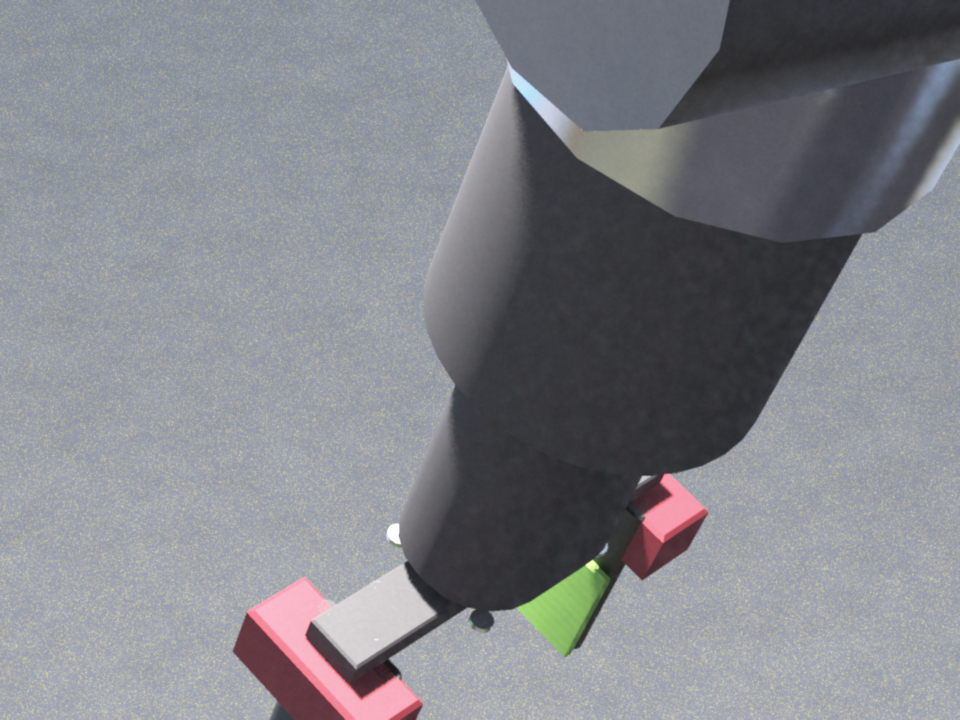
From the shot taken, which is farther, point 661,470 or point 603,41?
point 661,470

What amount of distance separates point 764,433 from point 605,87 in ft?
7.71

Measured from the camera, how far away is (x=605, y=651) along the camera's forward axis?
235.1 cm

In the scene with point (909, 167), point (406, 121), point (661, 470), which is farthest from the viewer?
point (406, 121)

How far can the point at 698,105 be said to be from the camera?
325 mm

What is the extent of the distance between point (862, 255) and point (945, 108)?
2.67 metres

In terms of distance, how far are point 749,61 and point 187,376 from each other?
248.2 centimetres

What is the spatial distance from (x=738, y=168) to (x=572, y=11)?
0.130ft

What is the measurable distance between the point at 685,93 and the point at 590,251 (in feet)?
0.25

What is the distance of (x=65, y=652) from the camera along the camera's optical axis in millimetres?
2353

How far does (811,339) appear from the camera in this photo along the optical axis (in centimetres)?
283.3

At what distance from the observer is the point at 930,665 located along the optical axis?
2331 millimetres

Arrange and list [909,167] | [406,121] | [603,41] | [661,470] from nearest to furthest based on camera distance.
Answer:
[603,41]
[909,167]
[661,470]
[406,121]

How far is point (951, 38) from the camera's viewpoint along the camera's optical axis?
33.7 cm

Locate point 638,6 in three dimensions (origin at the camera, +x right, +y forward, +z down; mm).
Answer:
(21, 325, -47)

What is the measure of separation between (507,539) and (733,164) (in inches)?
4.60

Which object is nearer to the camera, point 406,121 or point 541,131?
point 541,131

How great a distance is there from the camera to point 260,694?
2.30 meters

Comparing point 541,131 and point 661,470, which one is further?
point 661,470

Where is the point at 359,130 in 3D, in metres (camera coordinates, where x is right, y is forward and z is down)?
(-0.162, 3.290, -0.309)

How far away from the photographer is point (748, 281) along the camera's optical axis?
39.2 centimetres

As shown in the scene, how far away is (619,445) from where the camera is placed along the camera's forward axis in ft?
1.38

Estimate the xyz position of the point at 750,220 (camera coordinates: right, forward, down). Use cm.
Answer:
(4.1, 37.3, -2.1)
